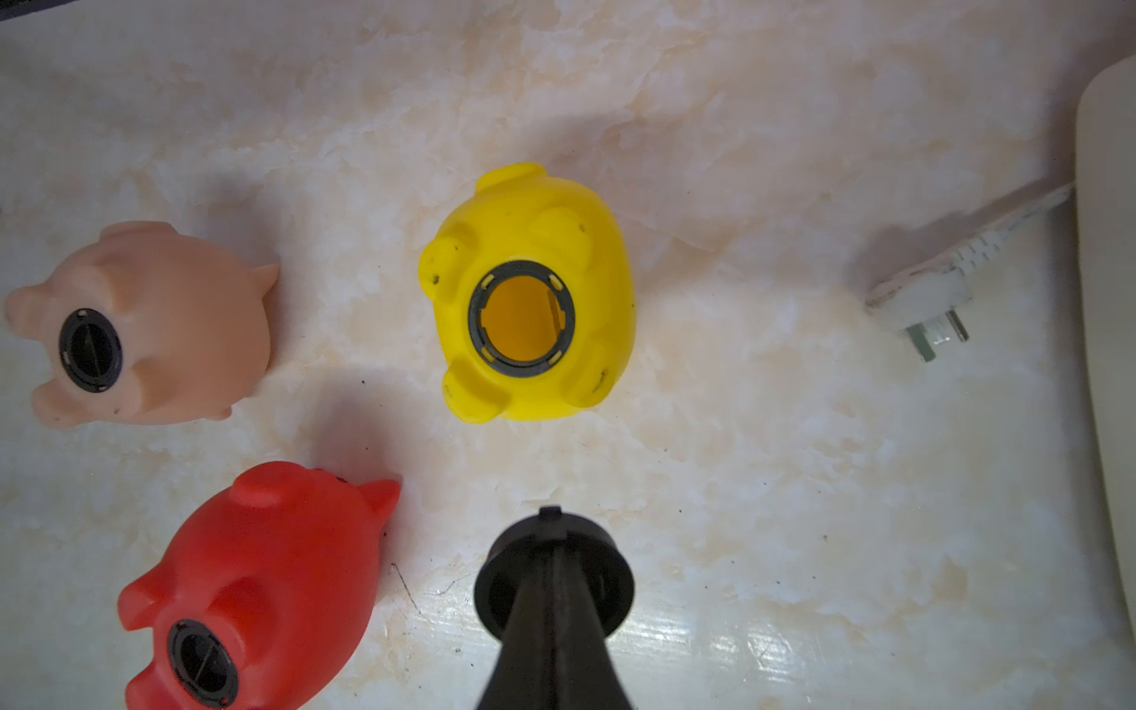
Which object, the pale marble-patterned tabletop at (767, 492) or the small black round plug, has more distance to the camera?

The pale marble-patterned tabletop

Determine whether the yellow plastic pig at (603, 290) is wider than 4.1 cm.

Yes

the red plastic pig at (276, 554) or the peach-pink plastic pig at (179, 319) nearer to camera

The red plastic pig

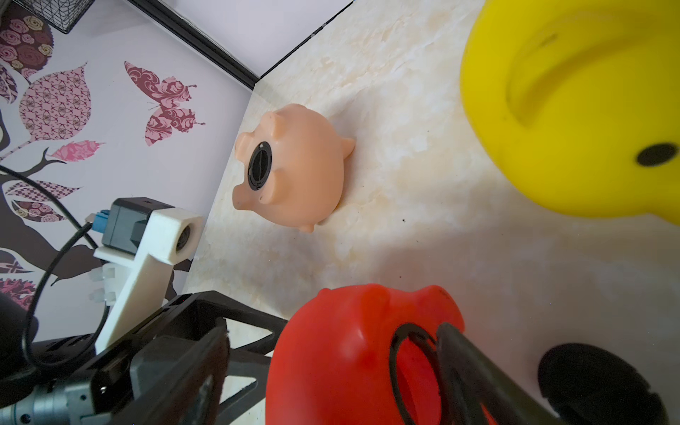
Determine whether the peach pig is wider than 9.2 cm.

Yes

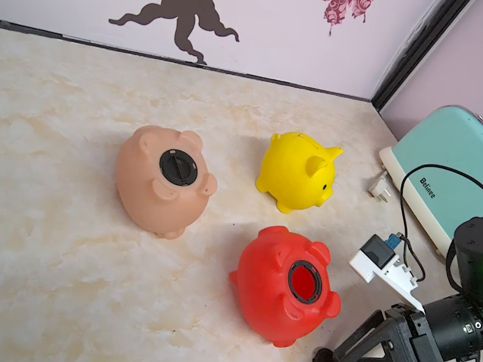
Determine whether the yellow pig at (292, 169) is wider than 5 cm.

Yes

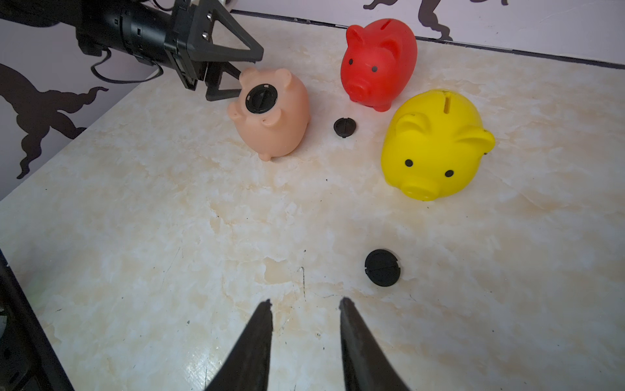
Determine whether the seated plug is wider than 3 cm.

Yes

